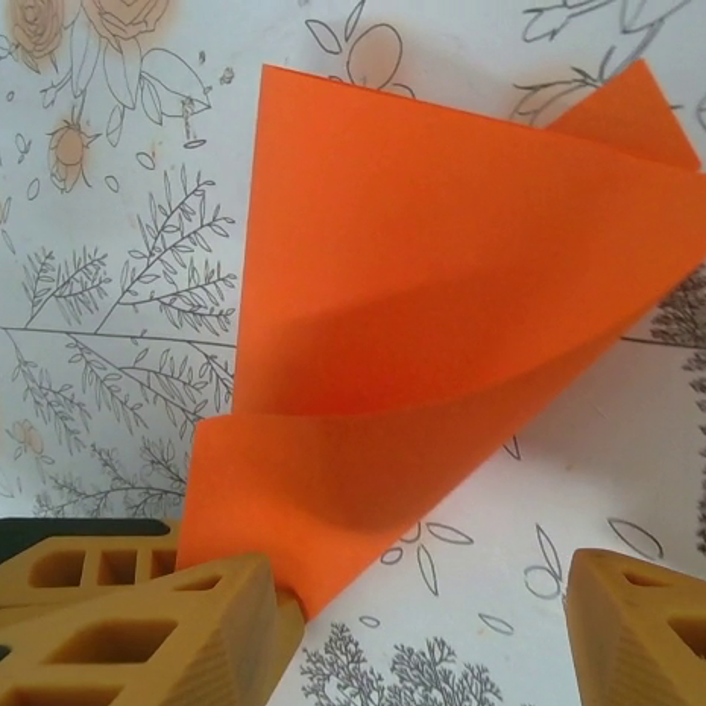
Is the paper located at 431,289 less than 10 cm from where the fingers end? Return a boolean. true
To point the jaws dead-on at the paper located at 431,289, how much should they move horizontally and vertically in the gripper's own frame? right: 0.2 cm / up: 3.7 cm
